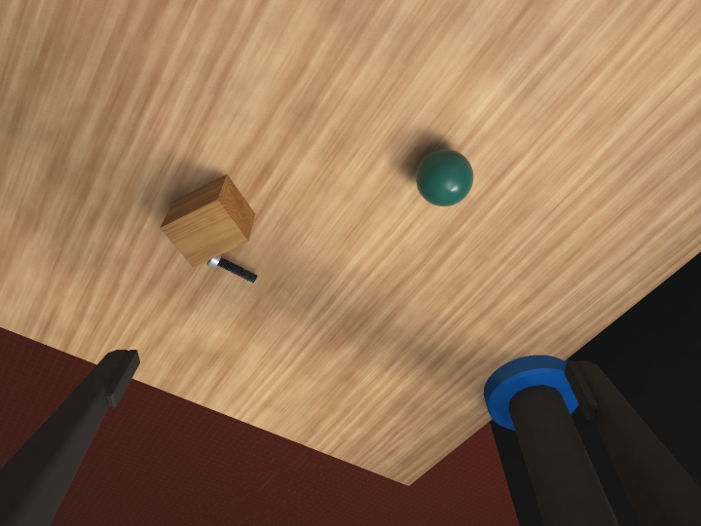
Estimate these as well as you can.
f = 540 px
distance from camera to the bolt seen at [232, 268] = 42.5 centimeters.
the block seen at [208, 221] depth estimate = 36.7 centimeters.
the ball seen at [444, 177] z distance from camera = 35.4 centimeters.
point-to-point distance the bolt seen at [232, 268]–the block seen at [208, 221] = 6.7 centimeters.
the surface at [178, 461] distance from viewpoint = 184.6 centimeters.
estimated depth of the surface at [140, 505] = 199.3 centimeters.
